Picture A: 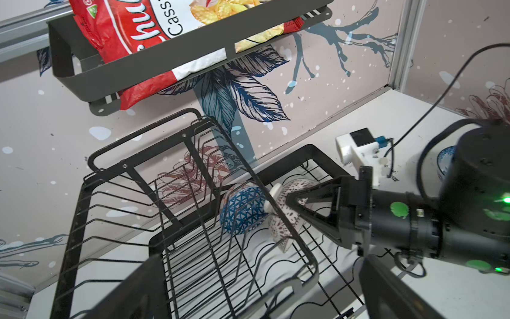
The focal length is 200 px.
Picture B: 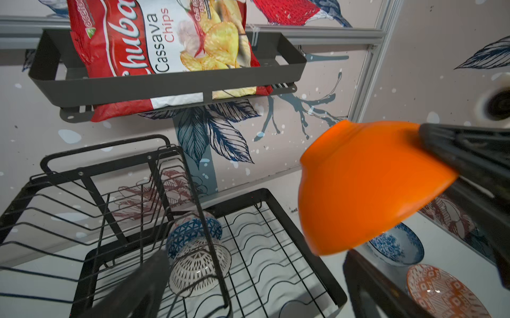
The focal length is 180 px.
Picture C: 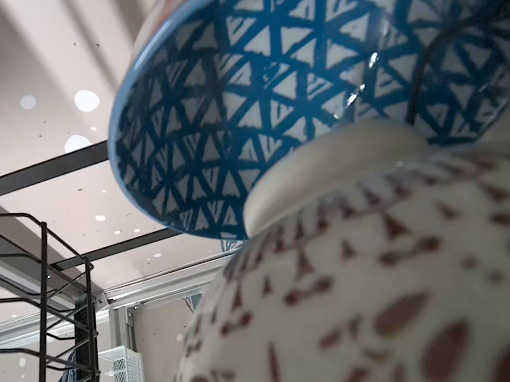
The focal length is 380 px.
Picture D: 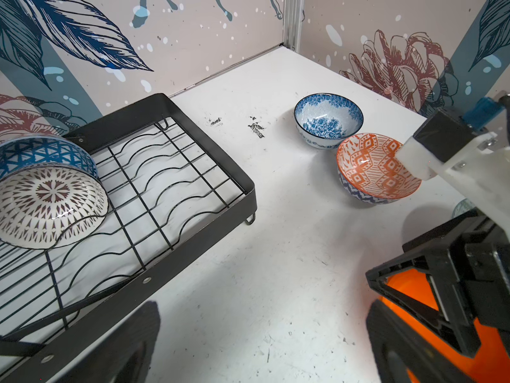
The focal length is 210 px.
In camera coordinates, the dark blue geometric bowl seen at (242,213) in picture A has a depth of 40.9 centimeters.
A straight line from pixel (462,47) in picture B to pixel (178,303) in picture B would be 81.4 centimeters long.
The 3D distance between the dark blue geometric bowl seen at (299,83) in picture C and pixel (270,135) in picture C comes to 2.3 centimeters.
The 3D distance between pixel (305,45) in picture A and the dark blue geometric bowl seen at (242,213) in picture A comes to 41.8 centimeters.
